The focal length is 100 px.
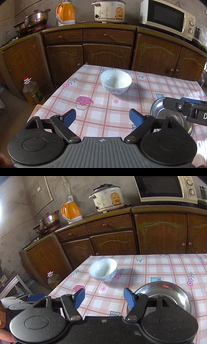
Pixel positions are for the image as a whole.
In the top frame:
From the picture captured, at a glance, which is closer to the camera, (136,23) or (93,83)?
(93,83)

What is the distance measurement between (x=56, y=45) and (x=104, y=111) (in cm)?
68.9

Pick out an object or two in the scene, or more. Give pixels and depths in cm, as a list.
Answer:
- orange kettle [65,13]: 59.0 cm
- steel pot [36,18]: 58.2 cm
- brown cabinets [64,62]: 77.2 cm
- worn white rice cooker [109,10]: 56.4 cm
- oil bottle [33,92]: 69.9 cm
- white bowl [116,80]: 42.9 cm

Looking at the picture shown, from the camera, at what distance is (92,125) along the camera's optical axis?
0.290m

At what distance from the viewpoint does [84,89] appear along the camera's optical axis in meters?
0.411

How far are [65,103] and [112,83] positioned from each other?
0.218 metres

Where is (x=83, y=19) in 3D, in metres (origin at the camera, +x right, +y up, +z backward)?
(-0.228, 0.799, -0.897)

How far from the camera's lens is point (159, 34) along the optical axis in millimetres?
491

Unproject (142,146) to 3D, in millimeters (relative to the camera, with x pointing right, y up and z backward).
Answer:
(24, -36, -47)

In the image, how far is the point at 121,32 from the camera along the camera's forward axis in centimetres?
55.7

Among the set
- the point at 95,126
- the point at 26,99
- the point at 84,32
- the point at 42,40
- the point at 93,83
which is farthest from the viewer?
the point at 26,99

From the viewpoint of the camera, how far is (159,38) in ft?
1.685

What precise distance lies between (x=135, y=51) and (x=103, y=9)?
1.377ft

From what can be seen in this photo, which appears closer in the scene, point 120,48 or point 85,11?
point 120,48

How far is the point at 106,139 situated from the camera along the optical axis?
0.189 feet

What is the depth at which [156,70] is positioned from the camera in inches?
26.29

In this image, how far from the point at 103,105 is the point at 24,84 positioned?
841 millimetres

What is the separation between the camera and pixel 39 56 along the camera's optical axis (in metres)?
0.711
